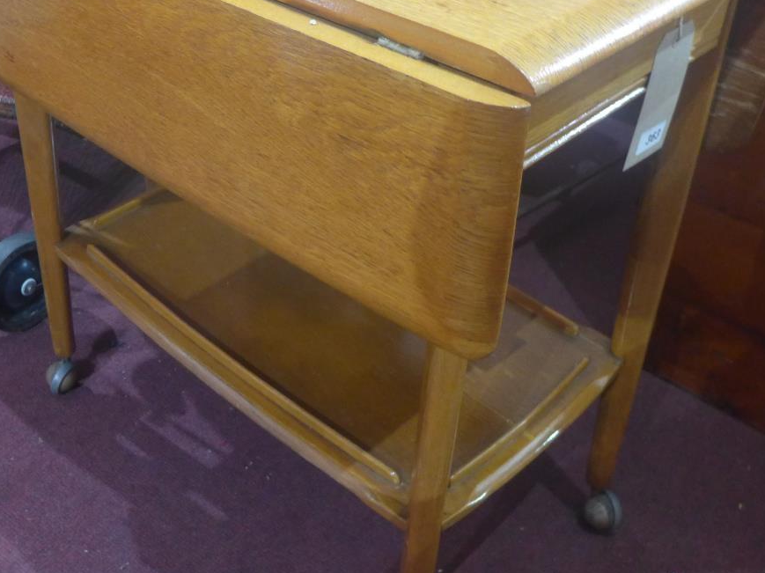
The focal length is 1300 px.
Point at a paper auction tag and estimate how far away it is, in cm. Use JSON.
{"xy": [661, 91], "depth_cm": 124.1}
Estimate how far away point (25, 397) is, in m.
1.910
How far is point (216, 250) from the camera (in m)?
1.753
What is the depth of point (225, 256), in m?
1.740
